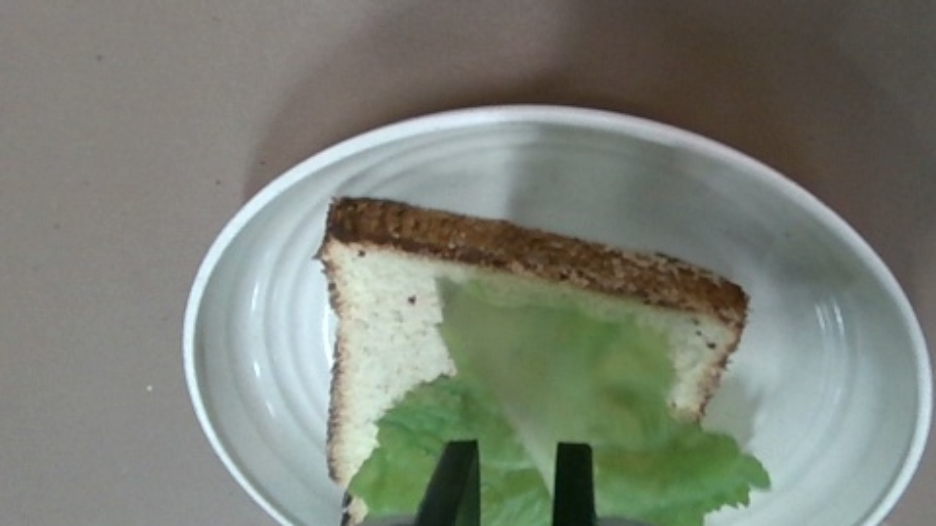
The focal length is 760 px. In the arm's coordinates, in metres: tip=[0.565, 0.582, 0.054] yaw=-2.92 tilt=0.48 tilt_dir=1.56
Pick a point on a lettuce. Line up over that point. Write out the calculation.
Lettuce: at (552, 376)
Going straight down, the gripper lands at: (530, 441)
Offset right in the image ≈ 0.003 m
Offset up in the image ≈ 0.009 m
Image right, in the arm's axes = (cos(yaw), sin(yaw)) = (cos(-2.92), sin(-2.92)) = (-0.976, -0.220)
Image up, in the arm's axes = (-sin(yaw), cos(yaw)) = (0.220, -0.976)
Move = offset right × image right + offset up × image up = 0.003 × (-0.976, -0.220) + 0.009 × (0.220, -0.976) = (-0.001, -0.009) m
Goal = tip + move = (0.565, 0.582) + (-0.001, -0.009) = (0.564, 0.573) m
Distance to move = √((-0.001)² + (-0.009)²) = 0.009 m
Lined up before moving (within 0.02 m)? 0.009 < 0.02, so yes
